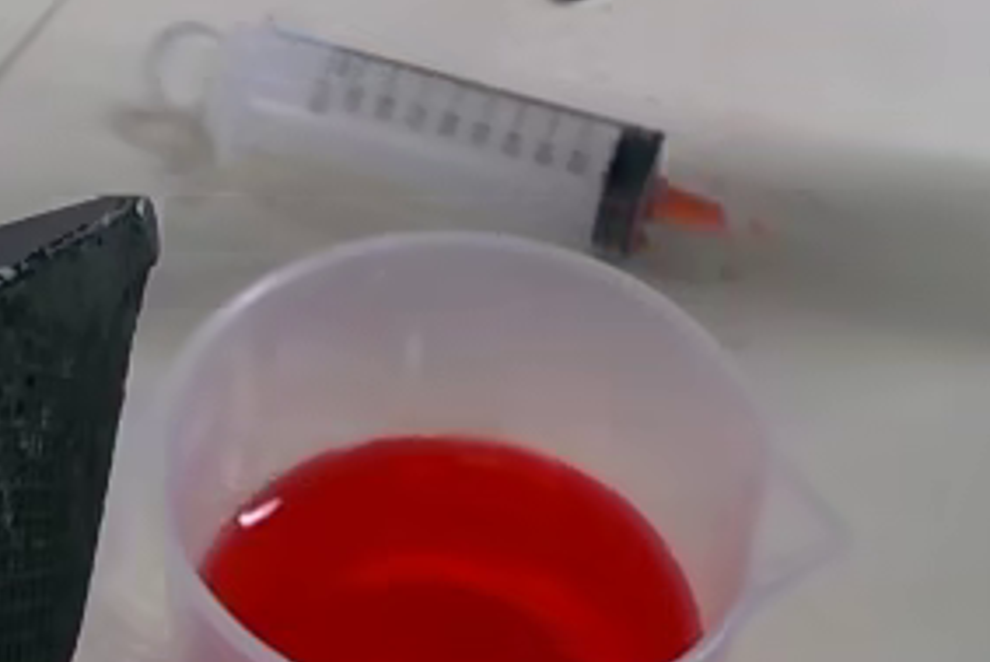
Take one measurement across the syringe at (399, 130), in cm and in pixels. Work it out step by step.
Real span ≈ 18.2 cm
Opposite edges: (152, 72), (724, 208)
Span in the image = √((724 − 152)² + (208 − 72)²) = 588 px
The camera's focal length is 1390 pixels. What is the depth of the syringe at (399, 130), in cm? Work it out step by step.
Distance from the camera = focal length × real span ÷ span in the image = 1390 × 18.2 ÷ 588 = 43.0 cm
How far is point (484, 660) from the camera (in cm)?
23.2
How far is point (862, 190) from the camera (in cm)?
42.8
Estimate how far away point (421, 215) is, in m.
0.39
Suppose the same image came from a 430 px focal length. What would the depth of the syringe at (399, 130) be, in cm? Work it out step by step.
Distance from the camera = focal length × real span ÷ span in the image = 430 × 18.2 ÷ 588 = 13.3 cm
